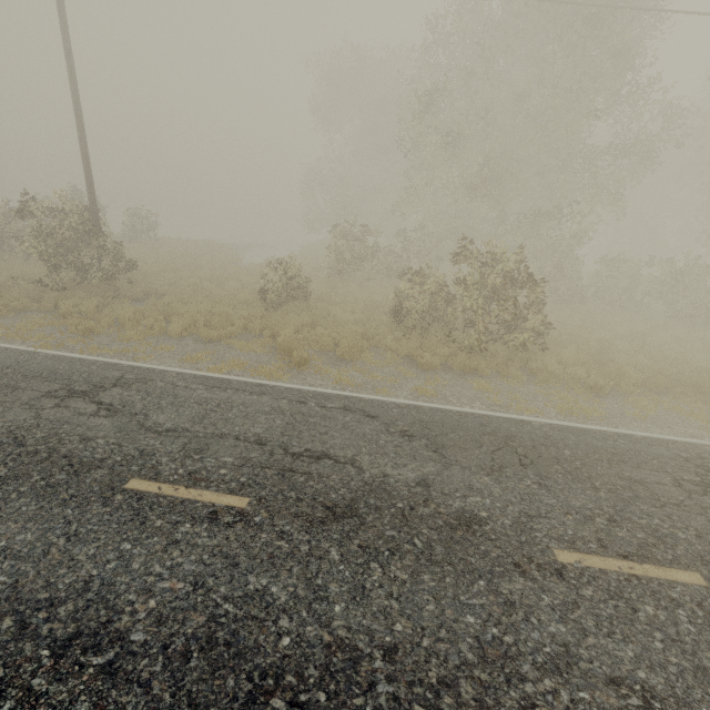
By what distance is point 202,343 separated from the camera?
10.5 m

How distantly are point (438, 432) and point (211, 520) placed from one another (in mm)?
4263

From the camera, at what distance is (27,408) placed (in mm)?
6438

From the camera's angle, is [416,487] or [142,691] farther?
[416,487]

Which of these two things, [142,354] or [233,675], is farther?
[142,354]

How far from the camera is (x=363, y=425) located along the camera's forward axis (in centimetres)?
692

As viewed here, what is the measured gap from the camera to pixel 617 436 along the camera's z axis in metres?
7.43

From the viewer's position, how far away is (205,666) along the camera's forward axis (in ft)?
10.5

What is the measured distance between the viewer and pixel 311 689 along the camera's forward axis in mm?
3111

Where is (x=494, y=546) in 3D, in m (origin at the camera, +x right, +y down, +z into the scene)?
(1.79, 2.46, 4.57)

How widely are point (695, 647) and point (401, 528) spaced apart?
3165 mm

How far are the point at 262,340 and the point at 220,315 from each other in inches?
104

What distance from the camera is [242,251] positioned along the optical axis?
29.3m

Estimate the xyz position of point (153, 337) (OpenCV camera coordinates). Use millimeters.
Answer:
(-6022, -514, 10617)

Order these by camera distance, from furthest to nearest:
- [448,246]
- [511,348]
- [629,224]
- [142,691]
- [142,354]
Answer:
[629,224] → [448,246] → [511,348] → [142,354] → [142,691]

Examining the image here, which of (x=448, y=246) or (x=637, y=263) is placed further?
(x=448, y=246)

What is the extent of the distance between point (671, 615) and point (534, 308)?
818cm

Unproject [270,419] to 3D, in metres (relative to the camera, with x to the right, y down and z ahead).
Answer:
(-1.63, 1.24, 6.81)

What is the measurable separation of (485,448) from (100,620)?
230 inches

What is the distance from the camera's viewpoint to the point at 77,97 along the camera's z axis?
12.4 m

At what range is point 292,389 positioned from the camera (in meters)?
8.09

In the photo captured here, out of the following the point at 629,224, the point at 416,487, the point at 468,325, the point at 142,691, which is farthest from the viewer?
the point at 629,224

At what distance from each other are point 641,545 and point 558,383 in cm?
571
